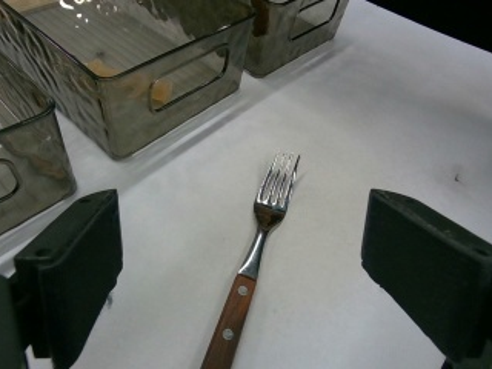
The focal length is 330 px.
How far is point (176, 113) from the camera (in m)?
0.274
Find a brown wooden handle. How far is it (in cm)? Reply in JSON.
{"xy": [220, 354], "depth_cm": 17.8}
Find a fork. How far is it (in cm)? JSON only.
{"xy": [277, 188], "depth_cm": 26.0}
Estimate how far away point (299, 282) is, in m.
0.215
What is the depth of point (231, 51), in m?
0.277
